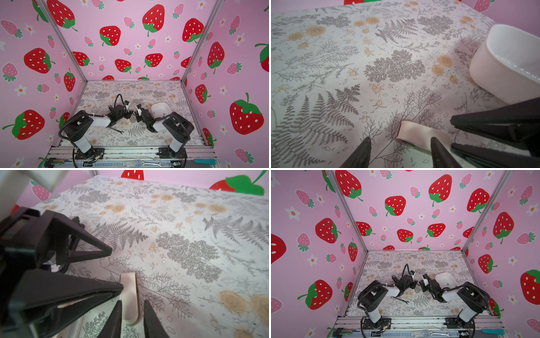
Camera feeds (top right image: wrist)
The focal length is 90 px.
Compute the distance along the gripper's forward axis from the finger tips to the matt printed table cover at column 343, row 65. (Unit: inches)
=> 5 in
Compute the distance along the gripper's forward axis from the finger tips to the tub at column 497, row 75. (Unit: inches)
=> 4 in
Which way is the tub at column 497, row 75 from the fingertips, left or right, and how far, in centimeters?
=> 17 cm to the right
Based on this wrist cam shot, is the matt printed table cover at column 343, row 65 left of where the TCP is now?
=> Yep
